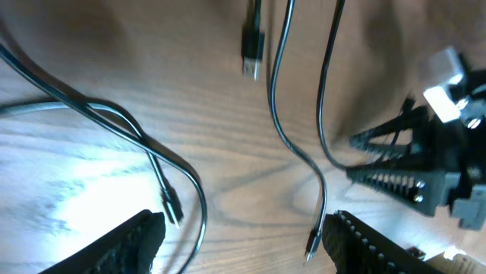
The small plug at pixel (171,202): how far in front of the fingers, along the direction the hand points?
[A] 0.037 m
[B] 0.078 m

[B]

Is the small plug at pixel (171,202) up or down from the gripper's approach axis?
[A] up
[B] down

[B]

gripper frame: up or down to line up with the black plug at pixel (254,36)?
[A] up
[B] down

[A]

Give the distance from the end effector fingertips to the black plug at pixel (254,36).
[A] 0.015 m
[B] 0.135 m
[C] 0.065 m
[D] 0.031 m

[B]

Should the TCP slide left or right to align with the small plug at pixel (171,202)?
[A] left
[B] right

[A]

